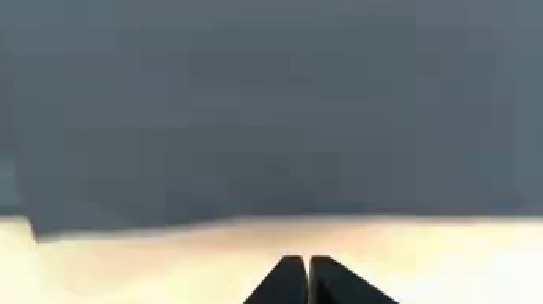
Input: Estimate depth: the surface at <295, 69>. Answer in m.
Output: about 0.112 metres
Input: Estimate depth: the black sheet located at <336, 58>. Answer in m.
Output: about 0.111 metres
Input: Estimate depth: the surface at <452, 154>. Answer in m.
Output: about 0.117 metres
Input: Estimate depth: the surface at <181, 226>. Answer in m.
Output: about 0.119 metres
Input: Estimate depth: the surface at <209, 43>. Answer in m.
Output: about 0.110 metres
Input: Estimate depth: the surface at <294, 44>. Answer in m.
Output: about 0.110 metres
